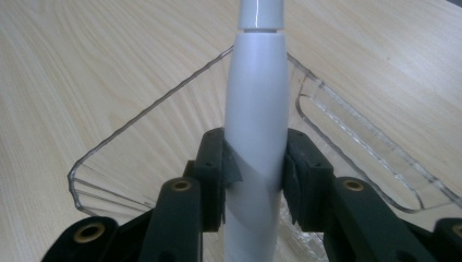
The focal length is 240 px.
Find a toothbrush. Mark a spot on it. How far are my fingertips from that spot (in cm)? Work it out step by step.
Where the fingertips would meet: at (249, 144), depth ≈ 11.2 cm
Toothbrush: at (257, 91), depth ≈ 8.0 cm
Forward = object depth − fingertip depth = 8.0 − 11.2 = -3.2 cm
Right of the fingertips ≈ 0.0 cm
Down from the fingertips ≈ -2.0 cm
Total distance = √(forward² + right² + down²) = √((-3.2)² + 0.0² + (-2.0)²) = 3.8 cm
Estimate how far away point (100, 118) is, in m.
0.221
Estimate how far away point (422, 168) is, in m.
0.182
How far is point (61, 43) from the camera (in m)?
0.270
